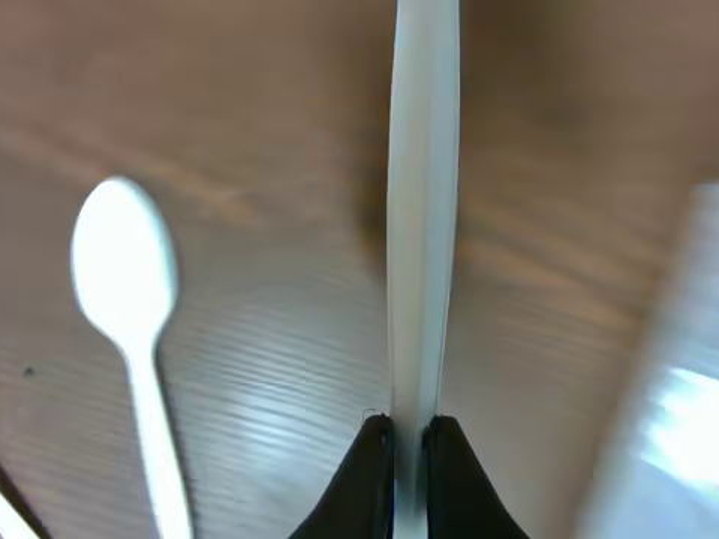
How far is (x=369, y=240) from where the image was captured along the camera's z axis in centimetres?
20.9

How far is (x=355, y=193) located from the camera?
207 mm

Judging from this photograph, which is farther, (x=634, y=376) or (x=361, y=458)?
(x=634, y=376)

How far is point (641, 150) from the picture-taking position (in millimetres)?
203

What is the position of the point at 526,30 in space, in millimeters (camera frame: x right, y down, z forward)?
(71, -102, 200)

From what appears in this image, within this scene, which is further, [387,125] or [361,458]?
[387,125]

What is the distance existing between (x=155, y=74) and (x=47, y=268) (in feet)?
0.301

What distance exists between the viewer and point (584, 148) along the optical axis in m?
0.203

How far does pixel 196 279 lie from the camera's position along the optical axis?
0.211 metres

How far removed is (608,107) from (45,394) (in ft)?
0.888

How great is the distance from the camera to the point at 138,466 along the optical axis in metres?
0.219

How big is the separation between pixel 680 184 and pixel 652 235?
26 millimetres

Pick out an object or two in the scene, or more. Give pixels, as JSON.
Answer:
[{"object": "white plastic spoon", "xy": [420, 211]}]

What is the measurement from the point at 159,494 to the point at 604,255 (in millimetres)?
222

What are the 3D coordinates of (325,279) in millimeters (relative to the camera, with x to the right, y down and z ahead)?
(-14, 4, 210)

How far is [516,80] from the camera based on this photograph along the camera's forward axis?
0.662 feet

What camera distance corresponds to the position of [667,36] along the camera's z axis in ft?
0.652
